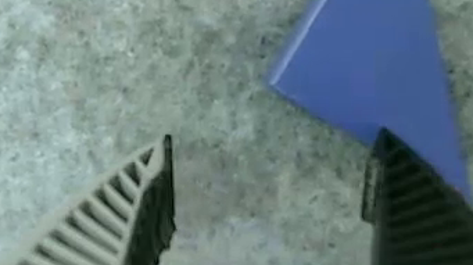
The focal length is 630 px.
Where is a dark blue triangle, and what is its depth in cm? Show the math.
Pixel: (361, 60)
Edge pixels: (273, 67), (434, 32)
Span in pixels = √((434 - 273)² + (67 - 32)²) = 165 px
Actual span ≈ 3.2 cm
Distance = focal length · actual span / span in pixels = 630 · 3.2 / 165 = 12.2 cm
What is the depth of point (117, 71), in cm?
12.8
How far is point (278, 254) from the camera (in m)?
0.135
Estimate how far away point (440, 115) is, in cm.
12.5
